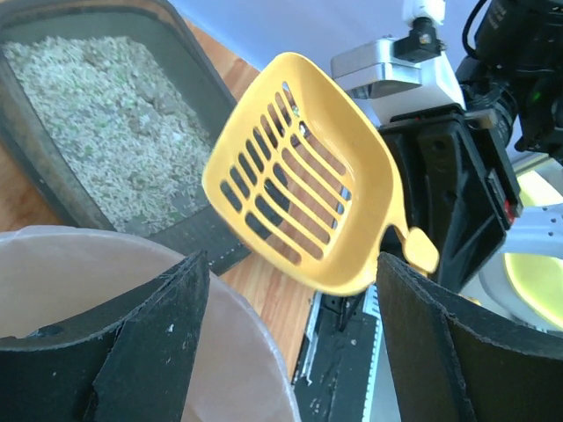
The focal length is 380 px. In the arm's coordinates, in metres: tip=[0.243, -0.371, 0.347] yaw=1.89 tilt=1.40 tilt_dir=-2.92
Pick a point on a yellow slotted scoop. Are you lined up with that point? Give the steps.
Yellow slotted scoop: at (303, 184)
Where the gripper would land if lowered vertically: (143, 355)
Offset right in the image ~ 0.022 m
Offset up in the image ~ 0.057 m
Image right, in the arm's axes = (cos(yaw), sin(yaw)) = (cos(1.89), sin(1.89)) = (-0.314, 0.949)
Image up, in the arm's axes = (-sin(yaw), cos(yaw)) = (-0.949, -0.314)
Move = offset right * image right + offset up * image up = 0.022 * (-0.314, 0.949) + 0.057 * (-0.949, -0.314) = (-0.061, 0.003) m
Target = tip + move = (0.243, -0.371) + (-0.061, 0.003) = (0.182, -0.368) m
Distance to move = sqrt((-0.061)**2 + 0.003**2) = 0.061 m
Lined up (within 0.02 m)? 0.061 >= 0.02, so no
